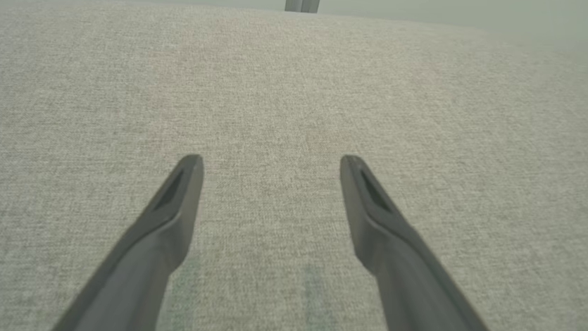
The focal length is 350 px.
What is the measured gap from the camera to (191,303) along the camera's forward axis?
0.118m

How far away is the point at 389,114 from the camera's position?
21.0cm

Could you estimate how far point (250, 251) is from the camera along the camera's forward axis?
13.4 centimetres

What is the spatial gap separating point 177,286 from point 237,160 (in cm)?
6.4

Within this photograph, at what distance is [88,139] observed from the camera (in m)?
0.155

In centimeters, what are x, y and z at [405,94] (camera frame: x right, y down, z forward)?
(7.3, -4.6, 22.9)

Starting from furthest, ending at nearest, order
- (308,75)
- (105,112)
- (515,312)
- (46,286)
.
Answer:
(308,75)
(105,112)
(515,312)
(46,286)

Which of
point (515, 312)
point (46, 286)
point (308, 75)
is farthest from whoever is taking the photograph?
point (308, 75)

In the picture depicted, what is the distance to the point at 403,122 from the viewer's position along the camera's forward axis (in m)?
0.206

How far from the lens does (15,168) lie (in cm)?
13.7

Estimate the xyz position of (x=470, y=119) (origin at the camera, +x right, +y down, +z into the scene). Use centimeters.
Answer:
(10.9, -2.9, 22.2)

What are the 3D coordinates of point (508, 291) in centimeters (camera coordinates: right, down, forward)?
(8.5, 5.0, 14.5)

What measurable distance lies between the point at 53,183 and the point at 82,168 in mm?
13

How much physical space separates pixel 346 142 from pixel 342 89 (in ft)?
0.163

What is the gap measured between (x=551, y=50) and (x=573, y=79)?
0.203ft

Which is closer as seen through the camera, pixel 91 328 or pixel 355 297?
pixel 91 328

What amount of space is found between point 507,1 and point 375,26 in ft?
1.977

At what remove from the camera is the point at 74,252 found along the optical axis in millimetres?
120

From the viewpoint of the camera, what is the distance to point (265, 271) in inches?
5.13

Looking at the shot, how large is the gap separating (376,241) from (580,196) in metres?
0.168

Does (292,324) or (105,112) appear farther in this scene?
(105,112)

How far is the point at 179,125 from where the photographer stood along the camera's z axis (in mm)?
173

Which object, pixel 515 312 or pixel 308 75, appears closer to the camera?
pixel 515 312
